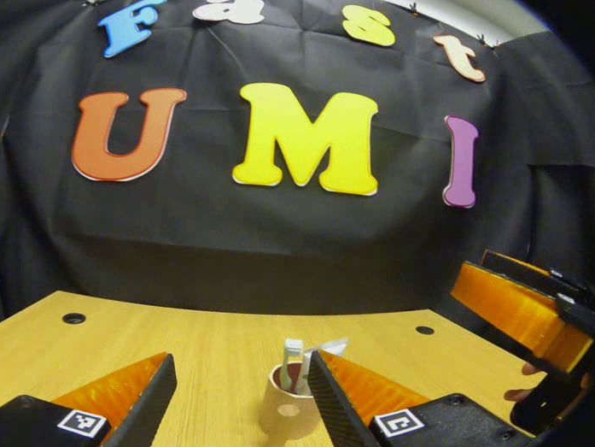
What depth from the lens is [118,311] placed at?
1.451 ft

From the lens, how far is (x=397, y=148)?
2.173 ft

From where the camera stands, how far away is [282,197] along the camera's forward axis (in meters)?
0.60

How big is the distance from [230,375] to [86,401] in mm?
319

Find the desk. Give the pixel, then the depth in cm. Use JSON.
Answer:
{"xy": [131, 350], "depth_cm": 32.5}

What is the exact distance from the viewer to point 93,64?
48.9cm

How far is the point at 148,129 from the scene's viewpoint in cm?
54.0

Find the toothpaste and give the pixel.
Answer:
(330, 347)

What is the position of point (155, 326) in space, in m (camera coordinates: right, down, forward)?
(-0.260, 0.218, 0.427)

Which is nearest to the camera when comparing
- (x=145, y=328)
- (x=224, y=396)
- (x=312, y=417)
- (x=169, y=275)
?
(x=312, y=417)

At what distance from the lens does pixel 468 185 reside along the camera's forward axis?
66.8 cm

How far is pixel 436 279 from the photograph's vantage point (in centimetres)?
69.3

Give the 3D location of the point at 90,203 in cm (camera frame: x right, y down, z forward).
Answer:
(-46.7, -6.3, 49.5)

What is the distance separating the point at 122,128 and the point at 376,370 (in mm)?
786

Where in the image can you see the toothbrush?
(293, 350)

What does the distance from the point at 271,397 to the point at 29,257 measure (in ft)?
2.34

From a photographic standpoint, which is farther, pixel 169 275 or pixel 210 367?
pixel 169 275

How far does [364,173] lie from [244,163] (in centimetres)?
28.3

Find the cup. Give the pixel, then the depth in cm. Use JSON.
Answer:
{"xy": [288, 405], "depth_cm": 19.3}

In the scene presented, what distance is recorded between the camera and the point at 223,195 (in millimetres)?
571

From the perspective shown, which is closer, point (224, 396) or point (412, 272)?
point (224, 396)
